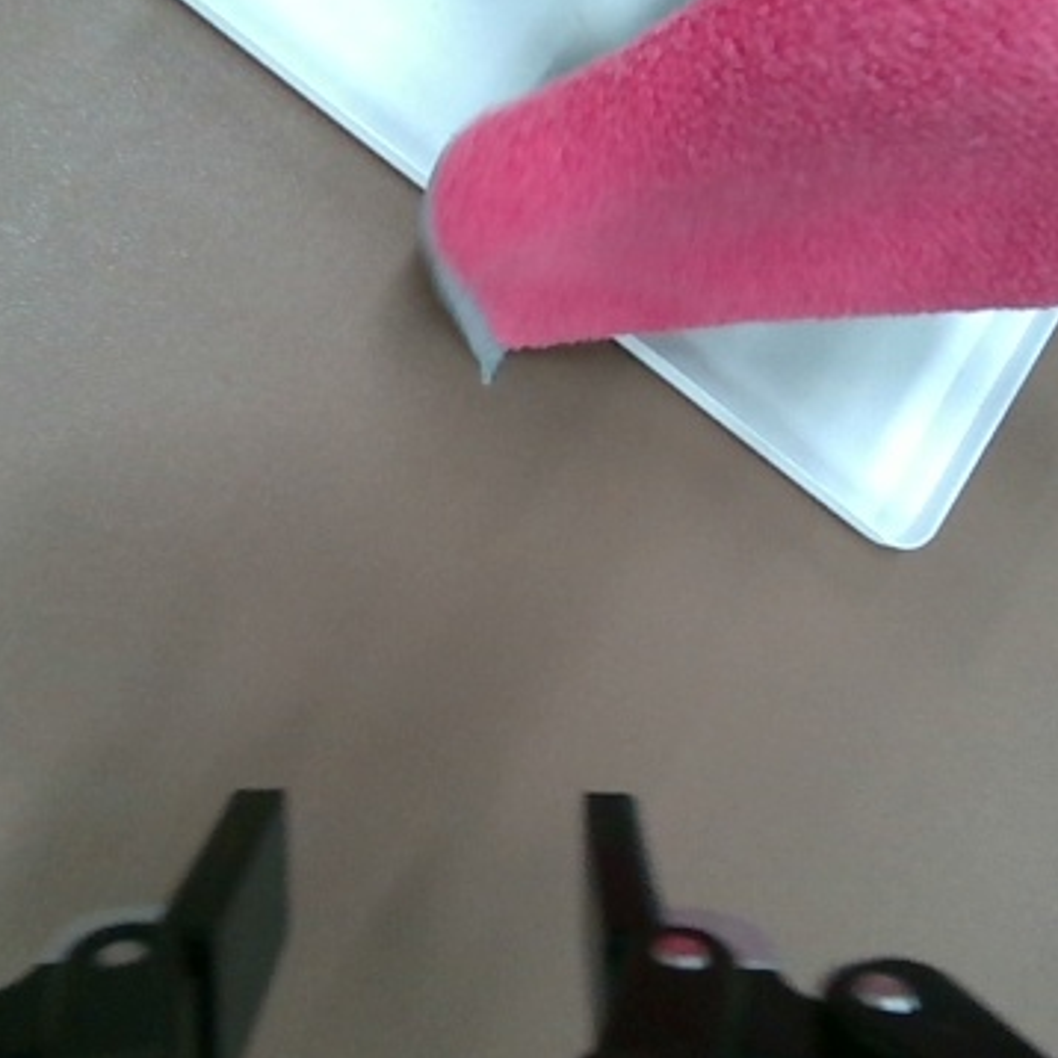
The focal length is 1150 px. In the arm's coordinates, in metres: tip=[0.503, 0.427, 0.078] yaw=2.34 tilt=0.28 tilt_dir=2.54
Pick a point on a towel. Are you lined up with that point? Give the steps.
Towel: at (1012, 51)
Going straight down, the gripper lands at: (352, 702)
Offset right in the image ~ 0.064 m
Offset up in the image ~ 0.106 m
Image right, in the arm's axes = (cos(yaw), sin(yaw)) = (cos(2.34), sin(2.34)) = (-0.696, 0.718)
Image up, in the arm's axes = (-sin(yaw), cos(yaw)) = (-0.718, -0.696)
Move = offset right * image right + offset up * image up = 0.064 * (-0.696, 0.718) + 0.106 * (-0.718, -0.696) = (-0.121, -0.028) m
Target = tip + move = (0.503, 0.427) + (-0.121, -0.028) = (0.382, 0.399) m
Length of the move = sqrt((-0.121)**2 + (-0.028)**2) = 0.124 m
Lined up (within 0.02 m)? 0.124 >= 0.02, so no
